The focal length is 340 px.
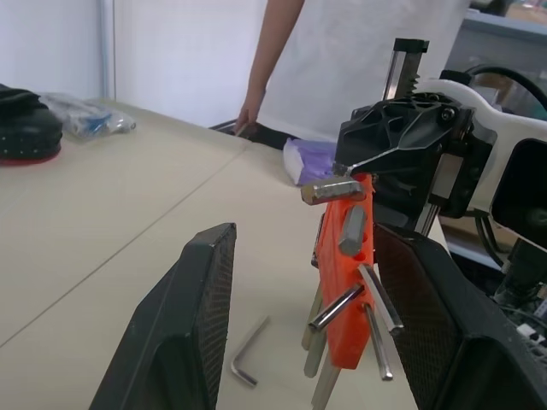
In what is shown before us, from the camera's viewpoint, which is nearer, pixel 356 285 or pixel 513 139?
pixel 356 285

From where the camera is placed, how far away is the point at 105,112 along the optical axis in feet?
2.107

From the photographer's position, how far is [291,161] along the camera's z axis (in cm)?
58.4

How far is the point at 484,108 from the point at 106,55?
1.065 metres

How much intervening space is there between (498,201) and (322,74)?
2.029ft

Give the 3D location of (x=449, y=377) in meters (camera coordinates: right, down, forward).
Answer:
(0.034, 0.033, 0.064)

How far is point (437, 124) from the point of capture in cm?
14.2

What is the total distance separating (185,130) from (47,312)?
21.06 inches

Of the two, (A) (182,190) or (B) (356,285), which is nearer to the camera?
(B) (356,285)

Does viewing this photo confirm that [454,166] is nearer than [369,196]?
No

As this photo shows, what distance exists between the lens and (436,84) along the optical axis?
0.505 feet

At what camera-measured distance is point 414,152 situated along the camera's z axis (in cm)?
13.2

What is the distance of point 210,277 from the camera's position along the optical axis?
0.235 feet

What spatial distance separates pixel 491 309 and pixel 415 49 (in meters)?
0.144

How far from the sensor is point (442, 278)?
6.7cm

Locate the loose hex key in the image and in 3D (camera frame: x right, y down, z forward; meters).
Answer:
(241,349), at (-0.026, 0.116, 0.271)

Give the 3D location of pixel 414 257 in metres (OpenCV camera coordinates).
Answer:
(0.031, 0.011, 0.074)

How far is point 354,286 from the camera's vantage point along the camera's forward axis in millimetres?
87
